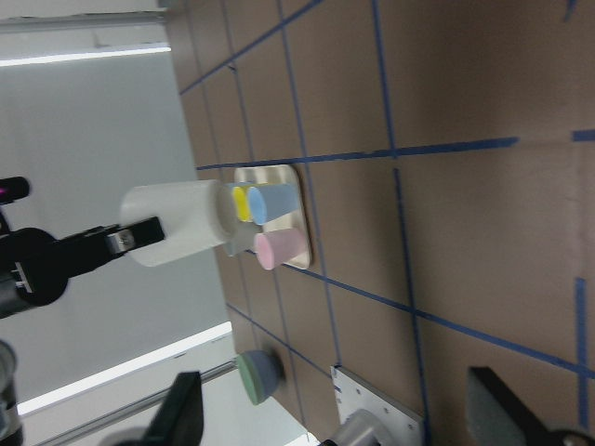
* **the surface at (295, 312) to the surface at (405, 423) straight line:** 37.9 centimetres
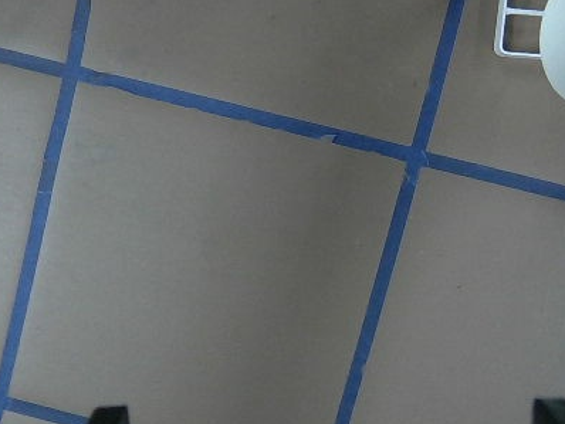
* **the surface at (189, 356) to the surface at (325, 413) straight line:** 10.4 centimetres
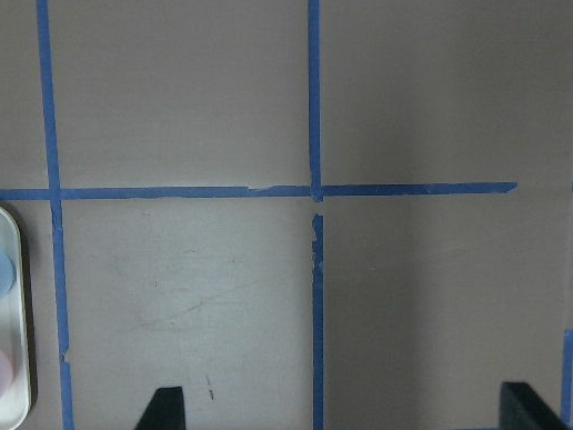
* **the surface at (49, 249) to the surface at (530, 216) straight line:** 44.2 centimetres
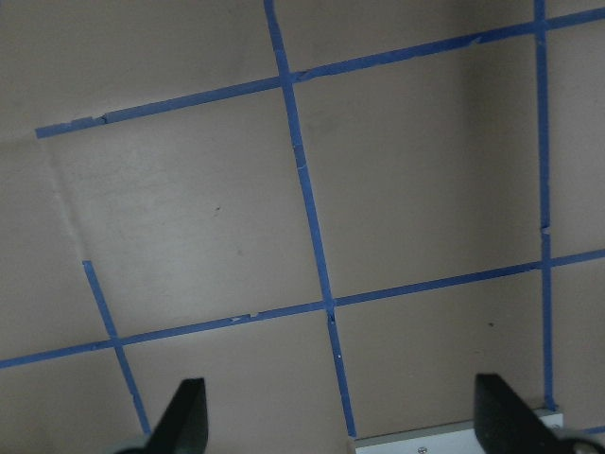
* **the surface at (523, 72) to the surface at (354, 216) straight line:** 21.0 centimetres
